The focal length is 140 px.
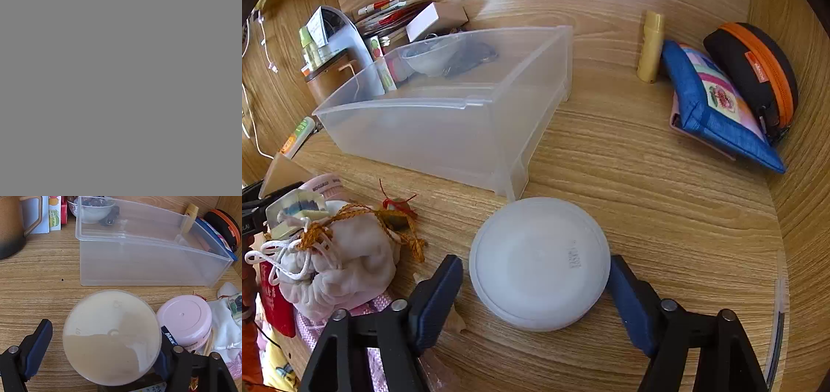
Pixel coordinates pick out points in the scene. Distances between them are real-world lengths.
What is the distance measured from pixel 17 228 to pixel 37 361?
0.635 feet

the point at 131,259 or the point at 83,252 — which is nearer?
the point at 83,252

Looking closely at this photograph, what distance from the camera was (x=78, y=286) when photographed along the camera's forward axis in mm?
172

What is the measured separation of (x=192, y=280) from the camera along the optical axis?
0.220 metres

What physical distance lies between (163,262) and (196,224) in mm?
188

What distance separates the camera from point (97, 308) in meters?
0.082

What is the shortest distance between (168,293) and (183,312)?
0.080 m

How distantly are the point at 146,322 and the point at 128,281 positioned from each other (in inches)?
4.49

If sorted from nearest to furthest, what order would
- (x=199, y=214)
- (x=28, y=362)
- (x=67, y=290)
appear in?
(x=28, y=362), (x=67, y=290), (x=199, y=214)

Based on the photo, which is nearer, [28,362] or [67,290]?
[28,362]

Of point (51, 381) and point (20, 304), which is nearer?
point (51, 381)

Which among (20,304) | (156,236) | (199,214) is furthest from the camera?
(199,214)

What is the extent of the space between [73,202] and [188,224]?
26.3cm

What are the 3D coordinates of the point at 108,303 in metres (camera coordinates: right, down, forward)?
(-0.007, 0.005, 0.084)

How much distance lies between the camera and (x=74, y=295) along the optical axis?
0.163 m

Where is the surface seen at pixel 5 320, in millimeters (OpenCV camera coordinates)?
(-123, 33, 115)

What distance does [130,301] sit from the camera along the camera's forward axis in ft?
0.283

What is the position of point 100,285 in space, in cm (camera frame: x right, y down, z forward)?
(-2.6, -1.1, 18.4)

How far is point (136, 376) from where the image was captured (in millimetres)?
70

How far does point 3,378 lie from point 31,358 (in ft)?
0.070

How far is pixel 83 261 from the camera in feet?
0.468

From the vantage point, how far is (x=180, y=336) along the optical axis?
113 millimetres

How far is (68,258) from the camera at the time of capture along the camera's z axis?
20.0 cm
